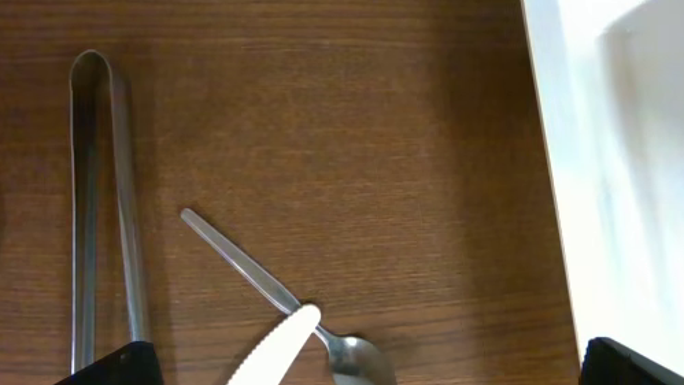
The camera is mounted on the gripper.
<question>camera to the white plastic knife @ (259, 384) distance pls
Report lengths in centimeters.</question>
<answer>Approximately 21.9 centimeters.</answer>
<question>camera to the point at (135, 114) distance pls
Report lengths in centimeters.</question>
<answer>Somewhere near 24.0 centimeters.</answer>
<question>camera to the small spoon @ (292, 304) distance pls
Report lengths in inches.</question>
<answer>Approximately 8.9 inches.</answer>
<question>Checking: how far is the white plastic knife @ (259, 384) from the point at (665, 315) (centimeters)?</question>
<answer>I'd say 21.4 centimeters.</answer>
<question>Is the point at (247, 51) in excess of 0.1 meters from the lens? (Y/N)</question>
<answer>Y.</answer>
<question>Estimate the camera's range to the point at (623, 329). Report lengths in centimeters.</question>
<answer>22.1 centimeters or so.</answer>
